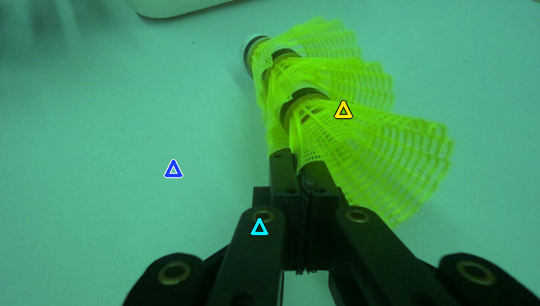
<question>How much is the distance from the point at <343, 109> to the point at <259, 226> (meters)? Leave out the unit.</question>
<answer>0.068</answer>
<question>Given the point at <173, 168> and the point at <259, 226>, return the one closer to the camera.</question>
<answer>point at <259, 226></answer>
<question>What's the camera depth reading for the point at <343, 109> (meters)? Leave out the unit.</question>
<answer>0.115</answer>
